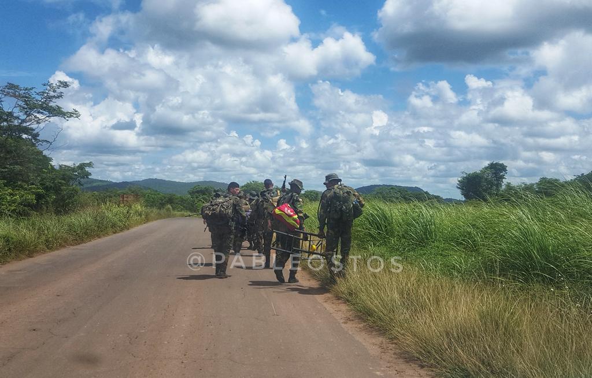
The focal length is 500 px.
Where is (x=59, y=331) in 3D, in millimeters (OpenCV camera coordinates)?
(-2923, 1759, 6211)

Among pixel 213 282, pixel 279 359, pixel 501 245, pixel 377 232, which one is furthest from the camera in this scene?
pixel 377 232

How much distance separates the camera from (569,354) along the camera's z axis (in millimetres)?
4438

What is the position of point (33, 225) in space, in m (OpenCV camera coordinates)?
(-8.58, 1.18, 16.42)

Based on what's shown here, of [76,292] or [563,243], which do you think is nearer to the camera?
[563,243]

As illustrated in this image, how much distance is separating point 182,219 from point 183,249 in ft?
83.2

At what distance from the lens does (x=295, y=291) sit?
923cm

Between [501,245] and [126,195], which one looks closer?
[501,245]

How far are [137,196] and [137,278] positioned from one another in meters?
35.6

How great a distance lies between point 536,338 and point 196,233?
2035 centimetres

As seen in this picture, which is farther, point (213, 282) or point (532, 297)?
point (213, 282)

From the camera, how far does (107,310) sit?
291 inches

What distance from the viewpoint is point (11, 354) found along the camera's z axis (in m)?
5.30

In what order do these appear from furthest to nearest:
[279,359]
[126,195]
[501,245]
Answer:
1. [126,195]
2. [501,245]
3. [279,359]

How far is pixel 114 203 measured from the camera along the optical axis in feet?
107

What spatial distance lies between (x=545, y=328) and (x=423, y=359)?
1.26 m

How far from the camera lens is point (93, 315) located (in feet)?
23.1

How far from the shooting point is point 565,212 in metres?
8.03

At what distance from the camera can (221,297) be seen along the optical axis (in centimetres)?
844

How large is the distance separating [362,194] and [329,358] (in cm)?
1060

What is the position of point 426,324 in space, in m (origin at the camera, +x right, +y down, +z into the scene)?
(1.49, 1.54, 5.71)

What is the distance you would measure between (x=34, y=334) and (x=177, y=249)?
1019cm

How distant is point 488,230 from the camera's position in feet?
30.5
